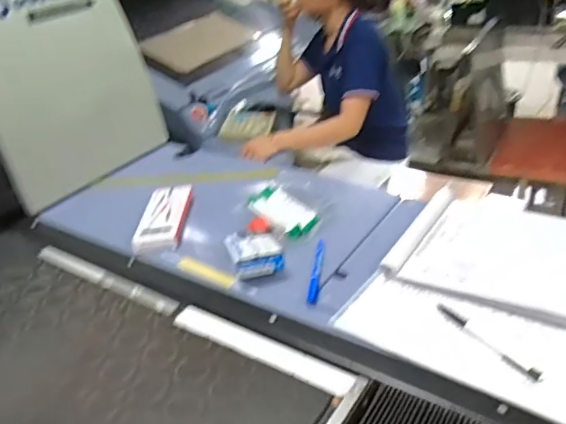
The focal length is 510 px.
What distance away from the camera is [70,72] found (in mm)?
1009

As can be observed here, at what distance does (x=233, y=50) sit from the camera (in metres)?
2.061

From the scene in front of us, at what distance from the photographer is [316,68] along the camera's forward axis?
188.2 centimetres

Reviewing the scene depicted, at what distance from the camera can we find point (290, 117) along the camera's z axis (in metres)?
1.784

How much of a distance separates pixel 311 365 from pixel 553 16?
231.3cm

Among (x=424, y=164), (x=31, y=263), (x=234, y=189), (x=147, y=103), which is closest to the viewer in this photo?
(x=31, y=263)

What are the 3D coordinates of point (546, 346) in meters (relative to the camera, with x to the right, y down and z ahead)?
(0.283, 0.144, 0.549)

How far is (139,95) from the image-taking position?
44.14 inches

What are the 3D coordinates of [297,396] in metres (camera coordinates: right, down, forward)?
(0.015, 0.197, 0.548)

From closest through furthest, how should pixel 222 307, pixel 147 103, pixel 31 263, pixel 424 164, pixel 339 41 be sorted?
pixel 222 307 < pixel 31 263 < pixel 147 103 < pixel 339 41 < pixel 424 164

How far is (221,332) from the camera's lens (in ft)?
2.104

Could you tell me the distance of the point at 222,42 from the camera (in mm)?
2113

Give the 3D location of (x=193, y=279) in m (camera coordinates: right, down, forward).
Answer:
(-0.131, 0.099, 0.748)

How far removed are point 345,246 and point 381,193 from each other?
17.6cm

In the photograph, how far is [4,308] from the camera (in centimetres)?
74.2

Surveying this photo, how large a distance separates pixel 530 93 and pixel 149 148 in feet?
6.922

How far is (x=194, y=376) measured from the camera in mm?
590

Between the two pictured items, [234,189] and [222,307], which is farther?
[234,189]

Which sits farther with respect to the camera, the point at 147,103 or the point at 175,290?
the point at 147,103

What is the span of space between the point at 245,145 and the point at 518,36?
1.541 meters

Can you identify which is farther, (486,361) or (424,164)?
(424,164)

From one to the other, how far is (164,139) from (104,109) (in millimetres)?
157

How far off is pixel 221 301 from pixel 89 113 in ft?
1.872
